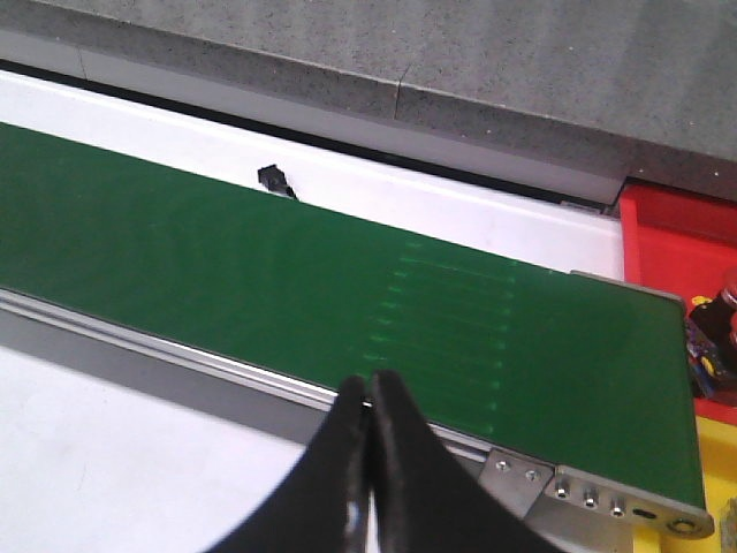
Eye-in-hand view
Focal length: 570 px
closer to viewer the red tray at <679, 247> vs pixel <545, 439>	pixel <545, 439>
the small black connector at <274, 180> ↔ pixel <128, 36> distance	0.215m
depth of the small black connector at <274, 180>	0.541m
depth of pixel <443, 33>	0.601m
